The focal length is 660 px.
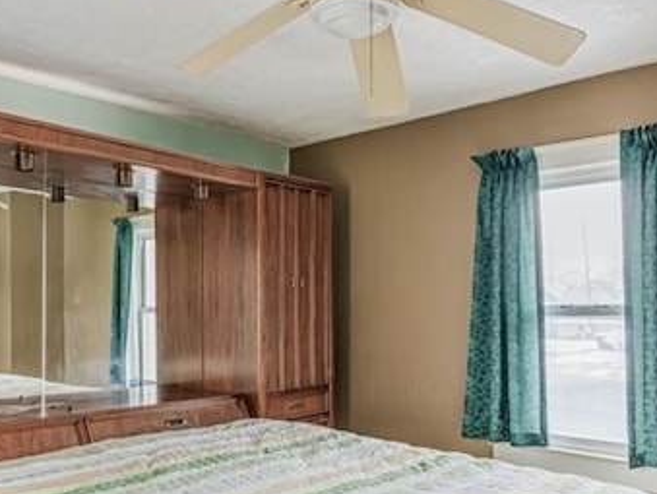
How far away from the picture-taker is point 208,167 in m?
3.80

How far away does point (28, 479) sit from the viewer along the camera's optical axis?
80.5 inches

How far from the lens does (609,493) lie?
214 cm

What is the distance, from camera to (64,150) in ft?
10.3

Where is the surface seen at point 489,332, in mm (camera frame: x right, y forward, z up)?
(926, 3903, -509)

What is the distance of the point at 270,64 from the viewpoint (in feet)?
11.3

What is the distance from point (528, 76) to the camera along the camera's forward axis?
12.2 ft

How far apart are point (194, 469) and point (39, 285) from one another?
177 cm

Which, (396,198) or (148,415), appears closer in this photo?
(148,415)

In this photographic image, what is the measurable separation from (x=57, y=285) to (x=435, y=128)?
252 cm

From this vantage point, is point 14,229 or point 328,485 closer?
point 328,485

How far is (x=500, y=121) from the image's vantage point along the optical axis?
4.10 meters

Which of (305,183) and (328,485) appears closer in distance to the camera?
(328,485)

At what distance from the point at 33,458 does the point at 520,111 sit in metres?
3.20

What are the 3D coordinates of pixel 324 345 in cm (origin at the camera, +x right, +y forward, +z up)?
(-3, 438, -67)

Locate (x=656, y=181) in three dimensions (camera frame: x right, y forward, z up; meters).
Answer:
(1.60, 3.47, 0.31)

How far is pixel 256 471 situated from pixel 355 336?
93.5 inches

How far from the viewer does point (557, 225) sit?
393 cm

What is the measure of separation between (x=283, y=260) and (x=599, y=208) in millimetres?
1824

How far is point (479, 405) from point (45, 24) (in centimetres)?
303

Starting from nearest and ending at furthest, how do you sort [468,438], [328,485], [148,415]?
[328,485], [148,415], [468,438]

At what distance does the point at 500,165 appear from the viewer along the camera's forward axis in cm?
398

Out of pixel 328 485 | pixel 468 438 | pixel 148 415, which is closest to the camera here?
pixel 328 485
